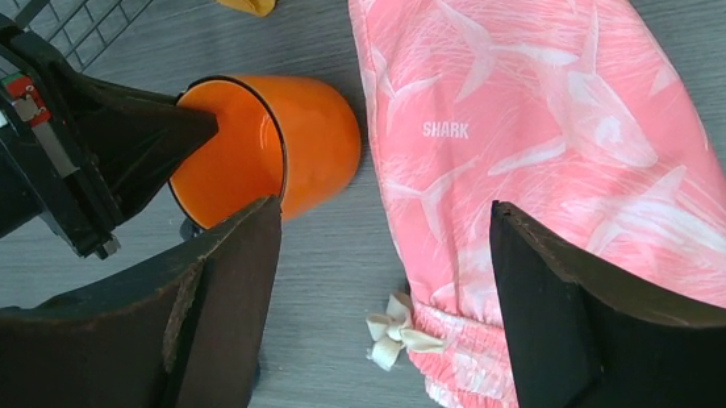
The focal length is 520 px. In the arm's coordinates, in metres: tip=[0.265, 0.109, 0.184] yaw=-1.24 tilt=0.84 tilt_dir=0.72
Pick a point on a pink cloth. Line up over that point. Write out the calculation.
Pink cloth: at (518, 86)
Going straight down, the gripper lands at: (486, 156)
Gap right in the image: about 0.016 m
Gap up in the image: about 0.037 m
Image right, in the arm's axes = (cos(yaw), sin(yaw)) = (cos(-1.24), sin(-1.24)) = (0.325, -0.946)
Image up, in the arm's axes = (-sin(yaw), cos(yaw)) = (0.946, 0.325)
Move = gap right * image right + gap up * image up = 0.016 * (0.325, -0.946) + 0.037 * (0.946, 0.325) = (0.040, -0.003) m
Goal = tip + move = (0.265, 0.109) + (0.040, -0.003) = (0.305, 0.106) m
Length of the move = sqrt(0.040^2 + (-0.003)^2) = 0.040 m
Lined up before moving (within 0.02 m)? 0.040 >= 0.02, so no
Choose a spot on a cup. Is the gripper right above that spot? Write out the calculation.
Cup: at (286, 142)
Going straight down, the gripper lands at: (486, 156)
Gap right in the image: about -0.089 m
Gap up in the image: about 0.007 m
Image right, in the arm's axes = (cos(yaw), sin(yaw)) = (cos(-1.24), sin(-1.24)) = (0.325, -0.946)
Image up, in the arm's axes = (-sin(yaw), cos(yaw)) = (0.946, 0.325)
Move = gap right * image right + gap up * image up = -0.089 * (0.325, -0.946) + 0.007 * (0.946, 0.325) = (-0.022, 0.086) m
Goal = tip + move = (0.265, 0.109) + (-0.022, 0.086) = (0.243, 0.195) m
Length of the move = sqrt((-0.022)^2 + 0.086^2) = 0.089 m
Lined up (within 0.02 m)? 0.089 >= 0.02, so no
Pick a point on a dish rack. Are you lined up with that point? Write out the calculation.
Dish rack: at (80, 23)
Going straight down, the gripper lands at: (486, 156)
Gap right in the image: about -0.340 m
Gap up in the image: about 0.086 m
Image right, in the arm's axes = (cos(yaw), sin(yaw)) = (cos(-1.24), sin(-1.24)) = (0.325, -0.946)
Image up, in the arm's axes = (-sin(yaw), cos(yaw)) = (0.946, 0.325)
Move = gap right * image right + gap up * image up = -0.340 * (0.325, -0.946) + 0.086 * (0.946, 0.325) = (-0.029, 0.350) m
Goal = tip + move = (0.265, 0.109) + (-0.029, 0.350) = (0.236, 0.459) m
Length of the move = sqrt((-0.029)^2 + 0.350^2) = 0.351 m
Lined up (within 0.02 m)? 0.351 >= 0.02, so no
